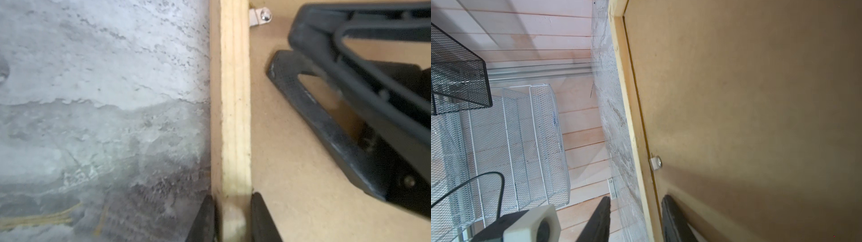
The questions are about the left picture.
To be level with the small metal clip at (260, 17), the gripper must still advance 4.6 centimetres.
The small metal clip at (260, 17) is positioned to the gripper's right.
